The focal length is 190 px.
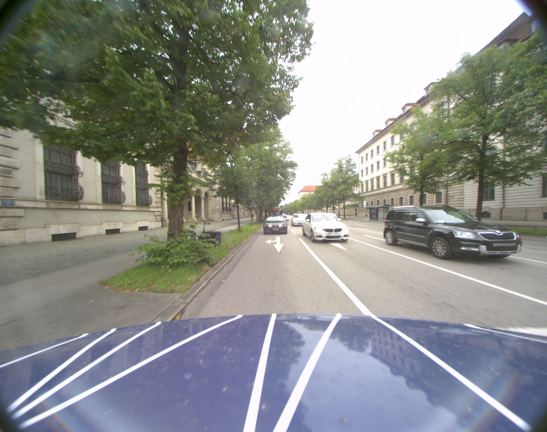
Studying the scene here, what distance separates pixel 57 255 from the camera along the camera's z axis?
7665 mm

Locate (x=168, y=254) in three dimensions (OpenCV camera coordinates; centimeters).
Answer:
(-266, 91, 484)

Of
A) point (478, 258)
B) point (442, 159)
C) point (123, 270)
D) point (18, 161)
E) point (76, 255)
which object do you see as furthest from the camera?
point (442, 159)

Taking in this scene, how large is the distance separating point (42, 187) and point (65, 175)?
4.32 feet

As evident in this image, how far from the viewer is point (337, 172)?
46524mm

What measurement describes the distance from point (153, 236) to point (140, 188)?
551 cm

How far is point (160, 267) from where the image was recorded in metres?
4.48

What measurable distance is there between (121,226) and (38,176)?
5.53 meters

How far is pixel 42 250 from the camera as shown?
8612 millimetres

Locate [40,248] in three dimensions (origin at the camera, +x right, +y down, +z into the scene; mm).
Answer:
(-10944, 1406, 8986)

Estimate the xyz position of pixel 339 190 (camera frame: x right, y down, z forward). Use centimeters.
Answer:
(1429, -605, 4200)

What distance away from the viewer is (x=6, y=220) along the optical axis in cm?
828

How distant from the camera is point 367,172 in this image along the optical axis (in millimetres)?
54293

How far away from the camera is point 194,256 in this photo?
16.8ft

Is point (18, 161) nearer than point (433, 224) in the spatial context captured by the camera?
No

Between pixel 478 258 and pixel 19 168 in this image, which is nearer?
pixel 478 258

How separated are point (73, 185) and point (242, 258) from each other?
11454mm

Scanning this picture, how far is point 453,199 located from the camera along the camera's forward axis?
1088 inches

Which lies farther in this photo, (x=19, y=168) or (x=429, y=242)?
(x=19, y=168)

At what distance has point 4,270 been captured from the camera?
577cm

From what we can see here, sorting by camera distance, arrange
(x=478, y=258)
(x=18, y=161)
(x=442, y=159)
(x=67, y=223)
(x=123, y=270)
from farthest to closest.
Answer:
(x=442, y=159) > (x=67, y=223) > (x=18, y=161) > (x=478, y=258) > (x=123, y=270)

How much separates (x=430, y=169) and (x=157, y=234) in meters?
26.6

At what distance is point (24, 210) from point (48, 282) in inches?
299
